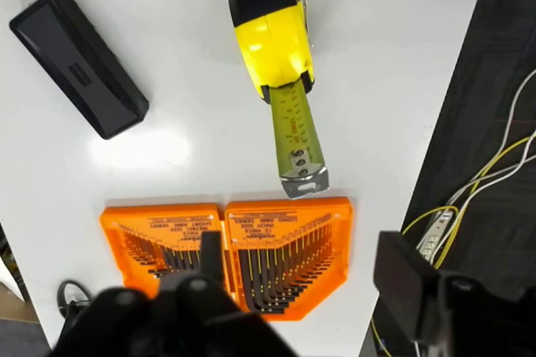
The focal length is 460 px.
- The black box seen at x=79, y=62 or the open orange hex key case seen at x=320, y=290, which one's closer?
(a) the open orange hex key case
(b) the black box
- b
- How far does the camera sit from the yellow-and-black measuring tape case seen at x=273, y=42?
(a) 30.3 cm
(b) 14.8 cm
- a
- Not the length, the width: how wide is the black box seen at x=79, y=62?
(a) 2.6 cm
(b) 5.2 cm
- b
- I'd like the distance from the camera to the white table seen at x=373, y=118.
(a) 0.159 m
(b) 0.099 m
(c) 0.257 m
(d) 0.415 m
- d
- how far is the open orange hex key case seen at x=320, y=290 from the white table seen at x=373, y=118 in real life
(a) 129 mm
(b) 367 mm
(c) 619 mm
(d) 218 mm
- d
